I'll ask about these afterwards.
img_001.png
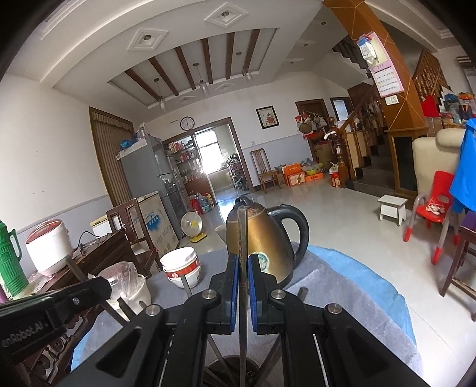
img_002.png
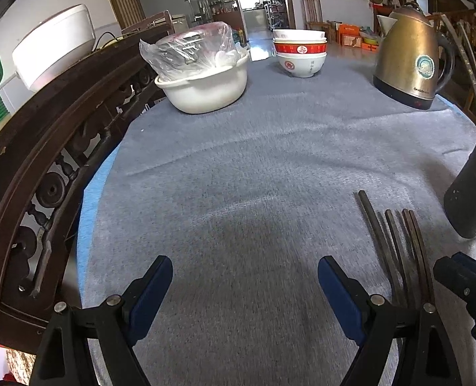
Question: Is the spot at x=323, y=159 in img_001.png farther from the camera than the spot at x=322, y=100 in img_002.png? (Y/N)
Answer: Y

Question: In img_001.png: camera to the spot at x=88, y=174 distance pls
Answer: 169 cm

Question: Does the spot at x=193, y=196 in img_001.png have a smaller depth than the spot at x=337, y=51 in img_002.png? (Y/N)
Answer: N

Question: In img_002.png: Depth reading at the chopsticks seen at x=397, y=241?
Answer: 14 cm

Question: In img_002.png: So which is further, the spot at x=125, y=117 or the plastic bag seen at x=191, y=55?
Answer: The spot at x=125, y=117

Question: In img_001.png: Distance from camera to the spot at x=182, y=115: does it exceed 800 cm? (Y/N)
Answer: N

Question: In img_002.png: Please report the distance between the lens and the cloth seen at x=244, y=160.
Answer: 25 cm

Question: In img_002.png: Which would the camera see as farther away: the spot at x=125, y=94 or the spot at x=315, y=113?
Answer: The spot at x=125, y=94

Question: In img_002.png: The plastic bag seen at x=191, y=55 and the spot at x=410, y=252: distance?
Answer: 38 cm

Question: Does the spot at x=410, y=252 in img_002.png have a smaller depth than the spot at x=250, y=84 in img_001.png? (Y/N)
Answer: Y

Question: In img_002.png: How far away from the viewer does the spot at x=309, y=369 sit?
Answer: 10 cm

